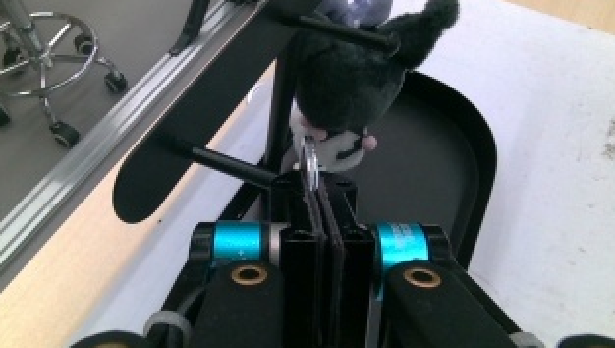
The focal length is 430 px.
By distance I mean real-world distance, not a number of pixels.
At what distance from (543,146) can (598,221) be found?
7.2 centimetres

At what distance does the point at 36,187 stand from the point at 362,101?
1.048 m

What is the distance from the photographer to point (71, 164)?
1.054 m

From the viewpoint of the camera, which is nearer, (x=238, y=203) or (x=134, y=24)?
(x=238, y=203)

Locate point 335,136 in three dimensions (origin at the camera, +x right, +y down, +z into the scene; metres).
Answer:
(0.016, -0.022, 0.263)

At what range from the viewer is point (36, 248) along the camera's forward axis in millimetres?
923

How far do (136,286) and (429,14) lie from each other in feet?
0.780

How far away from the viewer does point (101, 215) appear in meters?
0.318

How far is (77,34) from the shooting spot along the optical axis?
123.3 cm

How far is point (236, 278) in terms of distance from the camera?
0.070 meters

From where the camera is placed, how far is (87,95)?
3.843 ft

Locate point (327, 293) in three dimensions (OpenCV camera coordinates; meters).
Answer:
(0.004, 0.023, 0.080)

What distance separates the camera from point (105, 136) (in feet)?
3.635

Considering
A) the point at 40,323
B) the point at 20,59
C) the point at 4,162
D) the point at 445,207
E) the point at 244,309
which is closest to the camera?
the point at 244,309

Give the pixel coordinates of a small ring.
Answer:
[309, 158]

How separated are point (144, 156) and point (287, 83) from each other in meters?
0.126

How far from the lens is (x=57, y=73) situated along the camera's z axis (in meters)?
1.171

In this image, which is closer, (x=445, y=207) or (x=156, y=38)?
(x=445, y=207)
